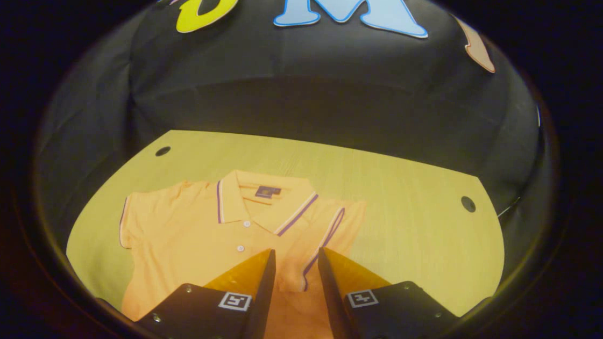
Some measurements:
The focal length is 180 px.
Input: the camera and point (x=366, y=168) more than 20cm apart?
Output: yep
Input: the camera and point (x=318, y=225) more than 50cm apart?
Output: nope
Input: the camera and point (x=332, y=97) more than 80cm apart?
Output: nope
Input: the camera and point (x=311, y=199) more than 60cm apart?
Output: nope
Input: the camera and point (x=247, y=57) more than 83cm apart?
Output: nope
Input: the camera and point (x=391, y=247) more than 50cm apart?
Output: nope
